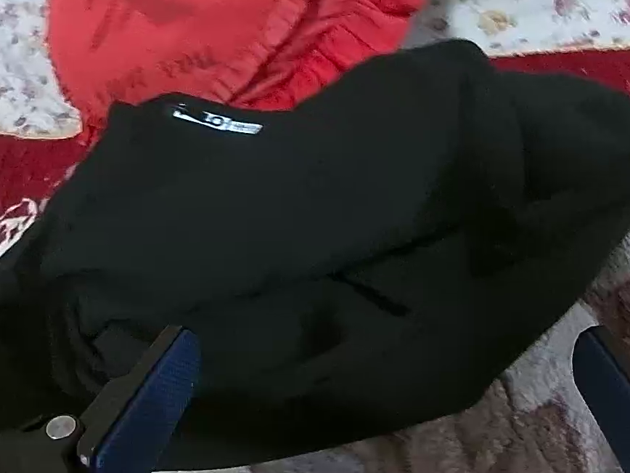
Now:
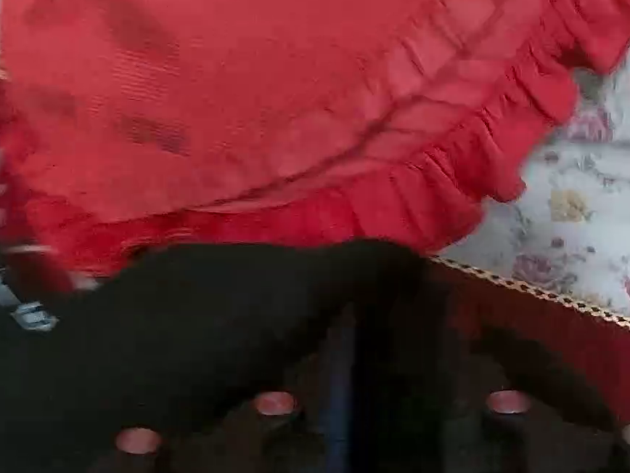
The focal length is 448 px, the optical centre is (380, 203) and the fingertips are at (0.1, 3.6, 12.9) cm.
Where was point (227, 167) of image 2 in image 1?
[244, 57]
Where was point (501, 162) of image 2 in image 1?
out of view
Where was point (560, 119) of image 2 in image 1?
out of view
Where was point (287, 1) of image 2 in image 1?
out of view
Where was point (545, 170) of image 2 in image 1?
[464, 5]
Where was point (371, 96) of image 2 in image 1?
out of view
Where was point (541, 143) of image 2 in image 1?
out of view
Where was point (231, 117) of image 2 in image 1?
[235, 27]
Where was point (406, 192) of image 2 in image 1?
[354, 30]
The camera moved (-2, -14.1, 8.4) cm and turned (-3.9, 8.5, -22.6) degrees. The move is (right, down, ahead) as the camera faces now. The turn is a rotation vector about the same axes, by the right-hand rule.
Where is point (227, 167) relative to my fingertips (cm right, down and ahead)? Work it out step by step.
In image 1: (244, 57)
Lens distortion: too large to triangulate
Depth ≈ 17.9 cm
Right of the camera ≈ -6.4 cm
Down from the camera ≈ -1.5 cm
Offset = (right, down, depth) - fingertips = (-6.4, -1.5, 17.9) - (0.1, 3.6, 12.9) = (-6.5, -5.1, 5.0) cm
Is that point where the fingertips would close? no
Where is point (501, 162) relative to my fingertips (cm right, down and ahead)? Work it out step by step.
In image 1: out of view, so can't triangulate
Depth ≈ 19.9 cm
Right of the camera = (x - centre x) × depth / focal length = (501 - 380) × 19.9 / 448 = 5.4 cm
Down from the camera = (y - centre y) × depth / focal length = (162 - 203) × 19.9 / 448 = -1.8 cm
Offset = (right, down, depth) - fingertips = (5.4, -1.8, 19.9) - (0.1, 3.6, 12.9) = (5.3, -5.4, 7.0) cm
Is that point where the fingertips would close? no
